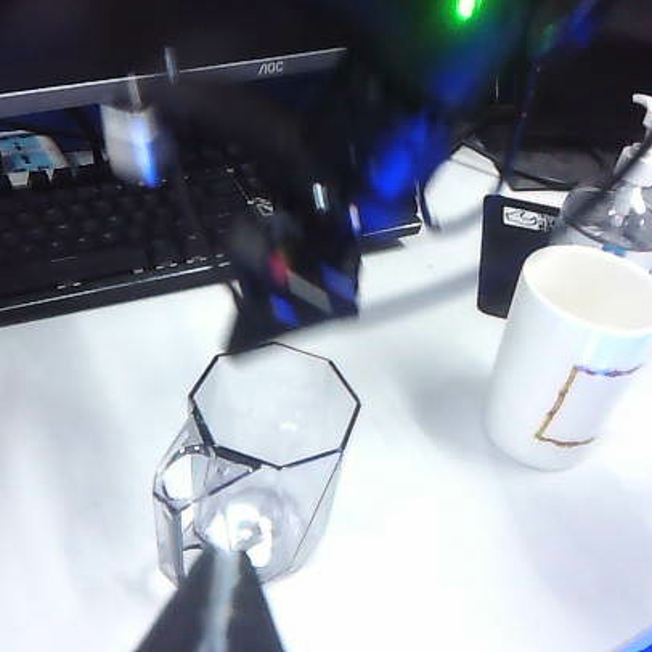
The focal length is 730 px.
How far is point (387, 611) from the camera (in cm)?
37.3
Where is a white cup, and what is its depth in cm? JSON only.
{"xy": [572, 357], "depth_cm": 40.1}
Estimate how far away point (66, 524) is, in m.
0.392
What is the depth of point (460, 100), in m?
0.275
